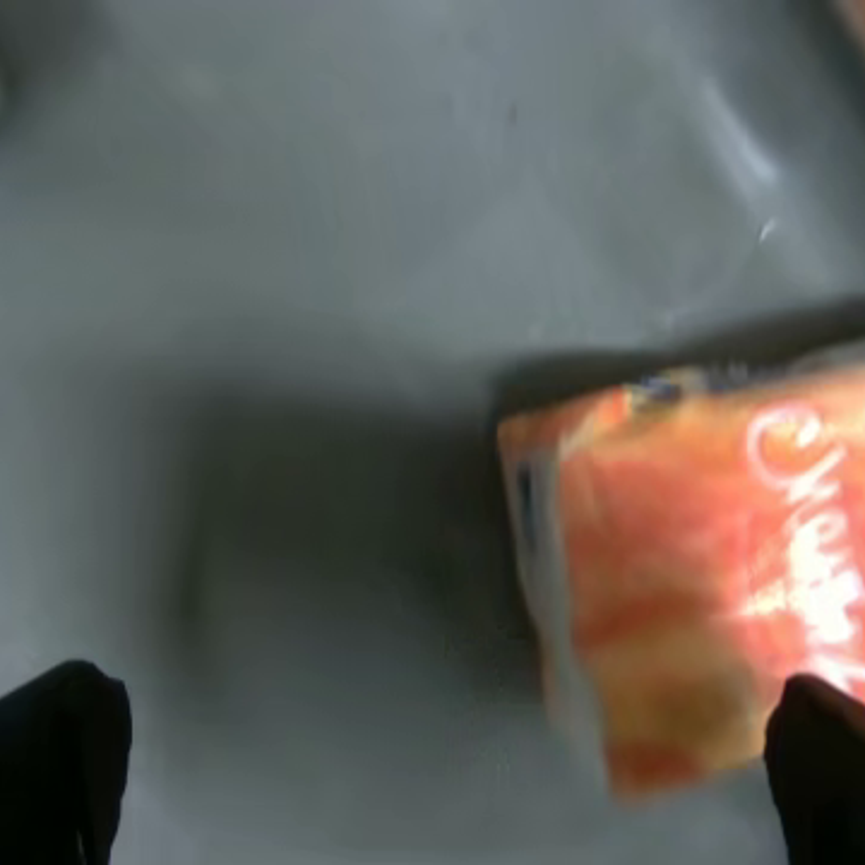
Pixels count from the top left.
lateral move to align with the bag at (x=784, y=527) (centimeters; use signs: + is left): -4.6
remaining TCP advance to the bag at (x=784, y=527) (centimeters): 1.6
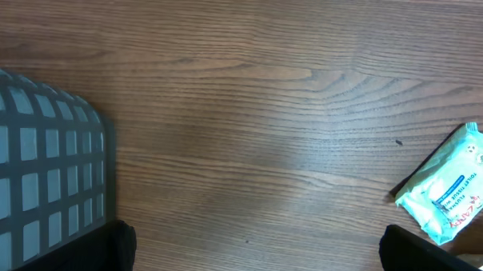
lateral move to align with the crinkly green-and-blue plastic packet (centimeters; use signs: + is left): -21.2
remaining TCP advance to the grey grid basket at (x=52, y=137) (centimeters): 12.2
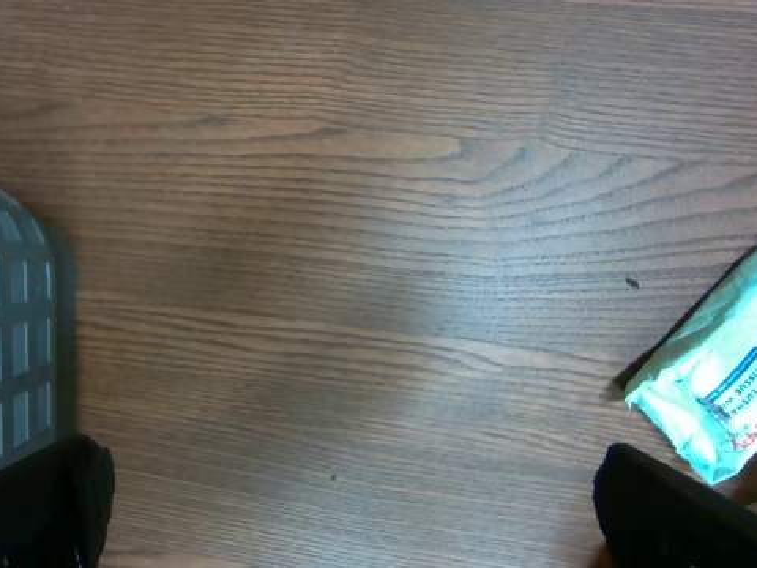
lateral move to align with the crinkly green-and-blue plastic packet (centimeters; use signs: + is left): -20.4
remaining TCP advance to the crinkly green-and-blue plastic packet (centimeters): 15.5
